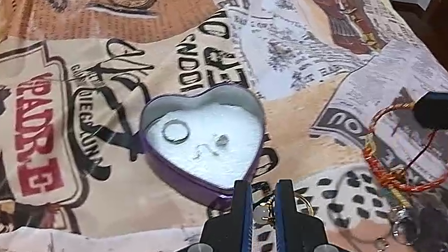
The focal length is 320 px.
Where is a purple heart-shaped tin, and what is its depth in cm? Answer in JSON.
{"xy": [207, 189], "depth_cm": 21.5}
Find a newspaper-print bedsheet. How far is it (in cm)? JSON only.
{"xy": [56, 244], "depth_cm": 16.8}
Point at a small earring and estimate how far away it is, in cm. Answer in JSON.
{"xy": [220, 141], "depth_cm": 24.6}
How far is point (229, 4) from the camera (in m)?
0.40
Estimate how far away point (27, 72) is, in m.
0.34
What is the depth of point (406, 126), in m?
0.29
